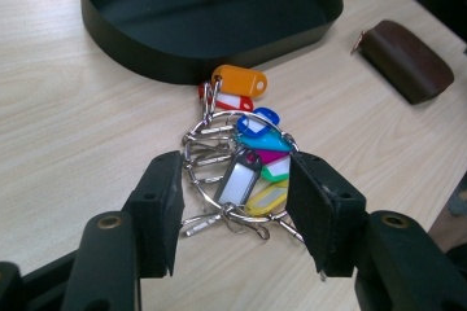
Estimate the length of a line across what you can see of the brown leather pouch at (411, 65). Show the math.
Real size: about 9.9 cm
Endpoints: (374, 28), (439, 93)
Apparent size = sqrt((439 - 374)^2 + (93 - 28)^2) = 92 px
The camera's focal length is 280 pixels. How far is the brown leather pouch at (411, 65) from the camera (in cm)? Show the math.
Depth = focal length * real size / apparent size = 280 * 9.9 / 92 = 30.1 cm
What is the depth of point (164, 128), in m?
0.201
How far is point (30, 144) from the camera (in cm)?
16.7
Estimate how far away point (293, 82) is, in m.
0.270
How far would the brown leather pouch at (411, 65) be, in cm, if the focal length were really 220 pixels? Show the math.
Depth = focal length * real size / apparent size = 220 * 9.9 / 92 = 23.7 cm
